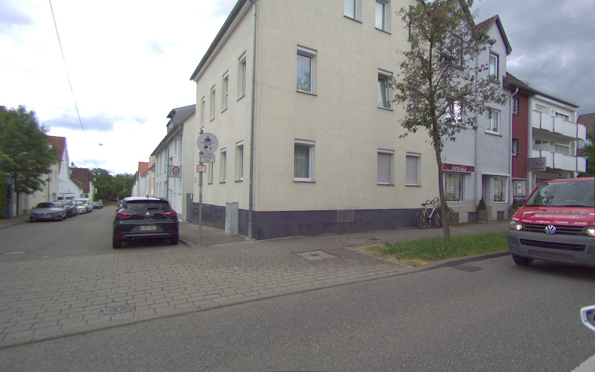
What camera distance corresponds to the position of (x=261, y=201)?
9.43m

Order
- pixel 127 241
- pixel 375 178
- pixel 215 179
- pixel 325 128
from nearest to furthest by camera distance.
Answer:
pixel 127 241 → pixel 325 128 → pixel 375 178 → pixel 215 179

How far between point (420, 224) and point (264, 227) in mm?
6971

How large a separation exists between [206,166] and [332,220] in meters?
7.07

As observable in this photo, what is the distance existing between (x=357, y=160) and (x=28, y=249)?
1031 cm

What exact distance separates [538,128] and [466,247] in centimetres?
2239

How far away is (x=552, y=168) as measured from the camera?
26763 millimetres

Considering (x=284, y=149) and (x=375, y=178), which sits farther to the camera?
(x=375, y=178)

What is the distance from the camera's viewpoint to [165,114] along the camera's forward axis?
2649 centimetres

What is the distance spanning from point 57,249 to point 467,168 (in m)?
16.7

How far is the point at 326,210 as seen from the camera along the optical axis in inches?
418

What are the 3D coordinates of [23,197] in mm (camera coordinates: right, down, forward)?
(-26388, 835, 29166)

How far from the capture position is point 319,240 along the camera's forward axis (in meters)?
8.88

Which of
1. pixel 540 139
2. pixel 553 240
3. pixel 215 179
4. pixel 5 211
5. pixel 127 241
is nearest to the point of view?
pixel 553 240

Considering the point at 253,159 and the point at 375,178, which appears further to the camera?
the point at 375,178

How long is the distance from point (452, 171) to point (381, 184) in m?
5.32

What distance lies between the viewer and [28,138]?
941 inches

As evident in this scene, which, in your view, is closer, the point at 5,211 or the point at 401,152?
the point at 401,152

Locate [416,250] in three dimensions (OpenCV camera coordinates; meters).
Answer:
(2.95, 1.50, 7.72)

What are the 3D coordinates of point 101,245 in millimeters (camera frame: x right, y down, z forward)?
(-5624, 1549, 8645)

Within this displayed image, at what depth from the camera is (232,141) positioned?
11.3m

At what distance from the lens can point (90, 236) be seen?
11.2 m

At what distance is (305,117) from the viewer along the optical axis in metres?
10.3
